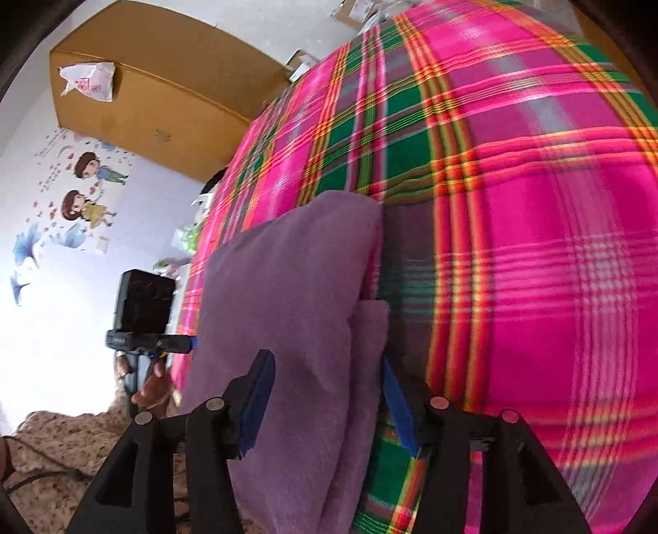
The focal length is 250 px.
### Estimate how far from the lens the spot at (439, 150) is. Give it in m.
0.134 meters from the camera.

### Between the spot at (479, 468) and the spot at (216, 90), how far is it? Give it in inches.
It comes to 53.4 inches.

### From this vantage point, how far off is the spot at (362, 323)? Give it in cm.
Its depth is about 12.6 centimeters.

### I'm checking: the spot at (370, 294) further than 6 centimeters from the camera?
Yes.

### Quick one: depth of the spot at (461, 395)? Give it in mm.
The spot at (461, 395) sits about 93 millimeters away.

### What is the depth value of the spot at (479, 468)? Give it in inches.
Roughly 2.8 inches from the viewpoint.

